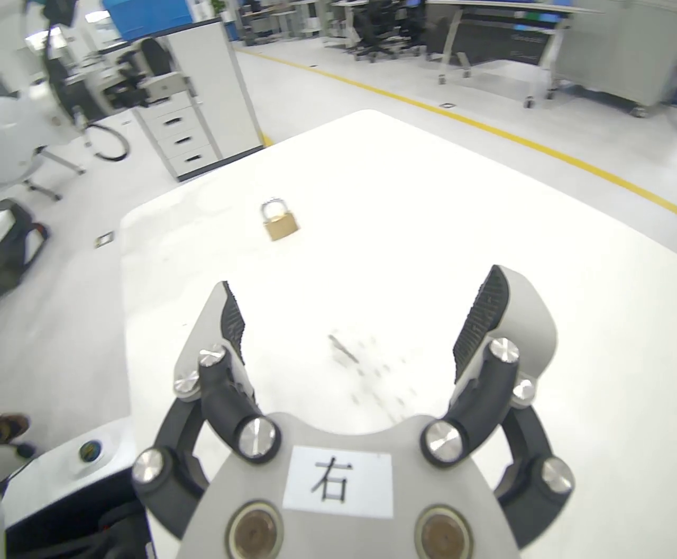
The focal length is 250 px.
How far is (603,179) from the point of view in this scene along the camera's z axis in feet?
4.702

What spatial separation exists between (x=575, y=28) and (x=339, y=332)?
340.7cm

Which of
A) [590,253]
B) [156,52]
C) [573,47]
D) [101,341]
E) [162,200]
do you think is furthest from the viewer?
[573,47]

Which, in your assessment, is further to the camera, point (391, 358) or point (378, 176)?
point (378, 176)

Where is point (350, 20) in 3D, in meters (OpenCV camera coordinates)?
(0.019, -3.891, 3.785)

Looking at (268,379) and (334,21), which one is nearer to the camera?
(268,379)

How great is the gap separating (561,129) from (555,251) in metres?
2.290

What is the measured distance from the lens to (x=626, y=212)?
49.42 inches

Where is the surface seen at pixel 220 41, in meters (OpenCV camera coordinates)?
(-0.796, -1.399, 1.457)

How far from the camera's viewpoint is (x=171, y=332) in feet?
0.986

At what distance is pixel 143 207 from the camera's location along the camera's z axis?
1.665ft

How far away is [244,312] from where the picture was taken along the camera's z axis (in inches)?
11.87

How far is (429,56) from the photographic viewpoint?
11.120ft

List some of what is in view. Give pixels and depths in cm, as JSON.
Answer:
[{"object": "padlock", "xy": [280, 222], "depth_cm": 35.1}, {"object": "thin silver key", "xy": [342, 350], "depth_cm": 25.3}]

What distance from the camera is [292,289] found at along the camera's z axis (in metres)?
0.311

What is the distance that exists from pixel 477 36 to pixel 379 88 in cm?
105.0

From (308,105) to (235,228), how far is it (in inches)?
117.40

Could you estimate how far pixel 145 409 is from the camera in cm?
24.5
